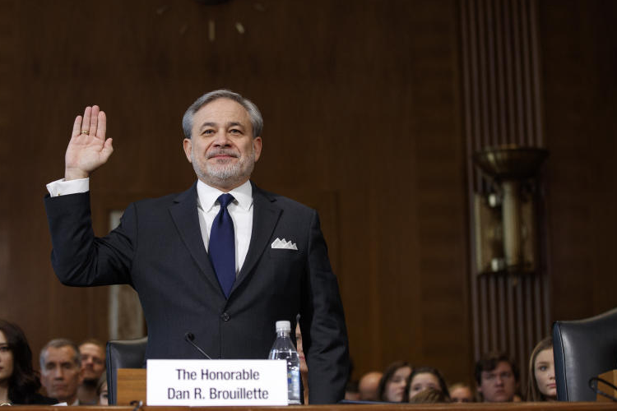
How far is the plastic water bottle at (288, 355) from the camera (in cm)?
237.0
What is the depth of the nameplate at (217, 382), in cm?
195.7
